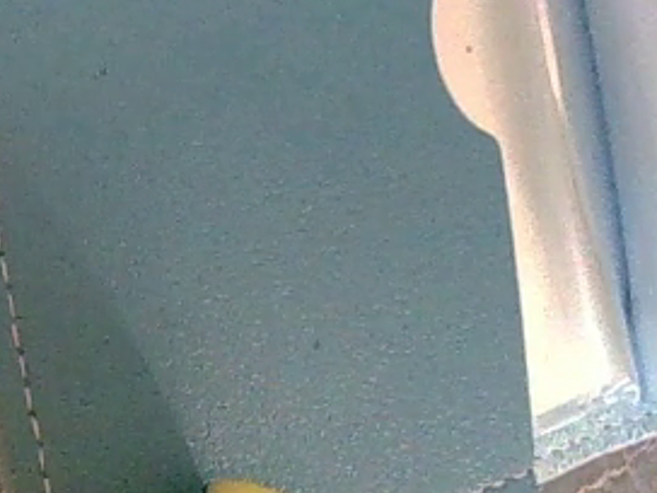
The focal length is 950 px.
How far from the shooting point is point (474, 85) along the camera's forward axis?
0.354ft

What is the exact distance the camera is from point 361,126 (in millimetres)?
101

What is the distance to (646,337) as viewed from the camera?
0.122 m

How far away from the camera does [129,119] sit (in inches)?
3.46

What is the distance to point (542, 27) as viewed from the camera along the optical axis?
0.370ft

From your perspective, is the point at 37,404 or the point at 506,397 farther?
the point at 506,397

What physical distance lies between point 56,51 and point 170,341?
0.097ft

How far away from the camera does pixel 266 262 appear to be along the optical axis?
9.6 cm

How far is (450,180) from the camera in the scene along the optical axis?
10.6 centimetres

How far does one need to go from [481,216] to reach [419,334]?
0.015m

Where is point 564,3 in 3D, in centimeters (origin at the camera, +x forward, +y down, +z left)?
(11.5, -2.9, -2.7)

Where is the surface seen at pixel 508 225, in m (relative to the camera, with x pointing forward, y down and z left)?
(0.111, -0.002, -0.020)

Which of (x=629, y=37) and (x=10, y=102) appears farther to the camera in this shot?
(x=629, y=37)

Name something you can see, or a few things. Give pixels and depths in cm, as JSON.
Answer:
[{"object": "card holder", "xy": [206, 93], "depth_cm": 9.2}]

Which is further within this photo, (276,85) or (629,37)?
(629,37)

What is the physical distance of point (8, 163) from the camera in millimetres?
83
